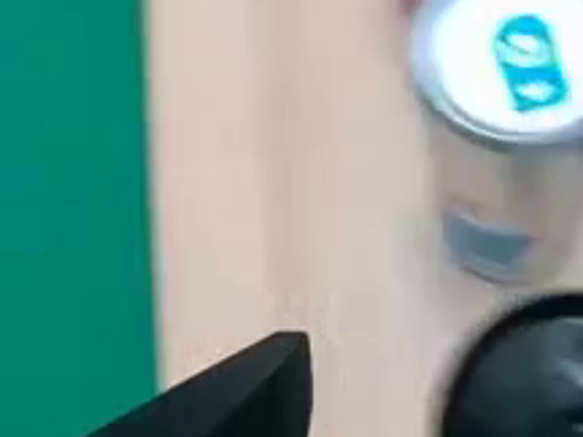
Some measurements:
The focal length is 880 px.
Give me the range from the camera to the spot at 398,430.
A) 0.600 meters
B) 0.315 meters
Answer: B
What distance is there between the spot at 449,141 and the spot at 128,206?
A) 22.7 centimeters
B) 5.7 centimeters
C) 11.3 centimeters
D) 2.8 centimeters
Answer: A
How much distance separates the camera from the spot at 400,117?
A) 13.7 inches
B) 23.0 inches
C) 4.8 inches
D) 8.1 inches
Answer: A
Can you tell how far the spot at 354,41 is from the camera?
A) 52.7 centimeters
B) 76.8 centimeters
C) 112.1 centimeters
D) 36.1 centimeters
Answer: D
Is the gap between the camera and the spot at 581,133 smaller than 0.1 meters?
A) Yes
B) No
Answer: B
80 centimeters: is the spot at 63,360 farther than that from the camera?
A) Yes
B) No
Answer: B
